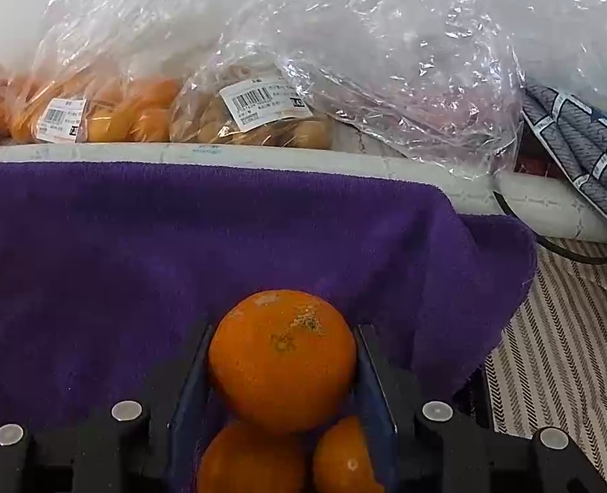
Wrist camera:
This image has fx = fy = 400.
From the spot at (136, 272), how far is the big orange at (281, 360)?
a) 24.4cm b) 11.2cm
b
Check whether the distance from the camera to the big orange at (281, 360) exceeds 5cm.
a) Yes b) No
a
Estimate, in the real 3D scene, the distance from the spot at (121, 326) to the spot at (173, 35).
a) 5.3cm b) 2.6cm c) 22.7cm d) 11.0cm
c
What's the straight distance from the spot at (72, 216) over to the spot at (519, 74)?
a) 98.8cm b) 49.8cm c) 25.1cm d) 196.0cm
c
So how much further back is the spot at (173, 35) than the spot at (72, 216), then?
a) 13.3cm b) 7.1cm
b
What is the true 3D distance from the spot at (497, 63) to the spot at (21, 1)?
a) 120.9cm b) 70.3cm c) 40.8cm
c
